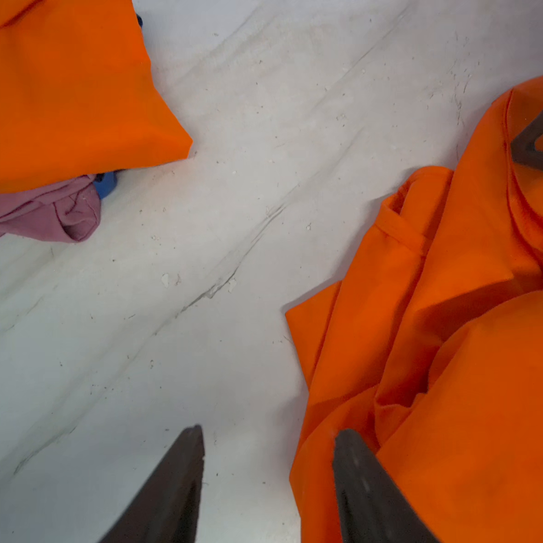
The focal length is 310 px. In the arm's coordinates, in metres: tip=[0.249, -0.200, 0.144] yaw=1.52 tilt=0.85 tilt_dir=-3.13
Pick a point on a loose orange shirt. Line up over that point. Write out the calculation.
Loose orange shirt: at (506, 380)
Where the gripper would land: (286, 422)
Error right in the image ≈ 0.109 m
Error up in the image ≈ 0.021 m
Image right, in the arm's axes = (cos(yaw), sin(yaw)) = (cos(1.52), sin(1.52)) = (0.051, 0.999)
Image up, in the arm's axes = (-sin(yaw), cos(yaw)) = (-0.999, 0.051)
Move = error right × image right + error up × image up = 0.109 × (0.051, 0.999) + 0.021 × (-0.999, 0.051) = (-0.015, 0.110) m
Goal = tip + move = (0.249, -0.200) + (-0.015, 0.110) = (0.234, -0.090) m
Distance to move = √((-0.015)² + 0.110²) = 0.111 m
Lined up before the move (within 0.02 m)? 0.111 ≥ 0.02, so no
